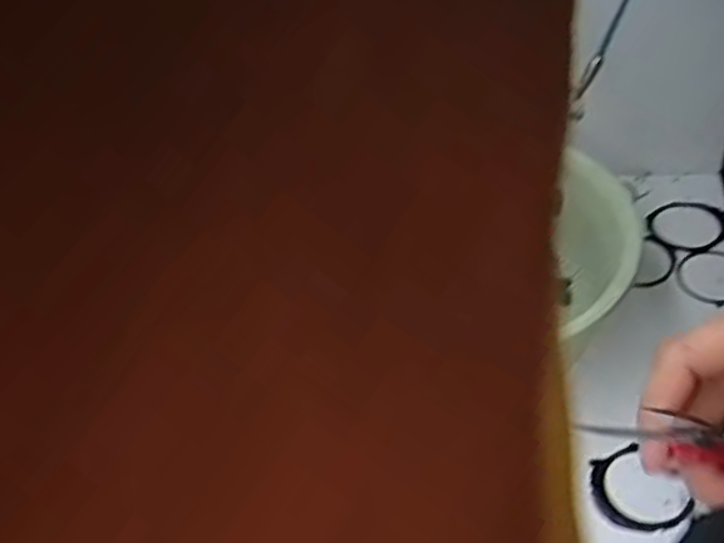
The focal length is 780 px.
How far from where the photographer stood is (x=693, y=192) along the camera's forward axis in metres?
0.537

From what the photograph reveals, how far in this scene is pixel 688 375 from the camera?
27.3 centimetres

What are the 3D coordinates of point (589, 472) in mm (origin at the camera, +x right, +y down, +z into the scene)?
(118, 103, 408)

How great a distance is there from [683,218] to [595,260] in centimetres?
8.5

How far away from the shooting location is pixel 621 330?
46.6 centimetres

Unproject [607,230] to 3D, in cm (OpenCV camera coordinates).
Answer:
(15.0, -2.5, 47.4)

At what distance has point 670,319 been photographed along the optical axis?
46.2 centimetres

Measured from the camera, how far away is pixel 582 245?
47.9 cm

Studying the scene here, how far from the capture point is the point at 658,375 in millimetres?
280

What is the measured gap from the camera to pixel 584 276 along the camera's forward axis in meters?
0.487

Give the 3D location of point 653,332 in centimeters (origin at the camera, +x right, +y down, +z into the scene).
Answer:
(17.2, 3.6, 46.4)

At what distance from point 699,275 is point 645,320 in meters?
0.055

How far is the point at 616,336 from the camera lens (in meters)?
0.465

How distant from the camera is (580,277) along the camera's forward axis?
0.487 metres
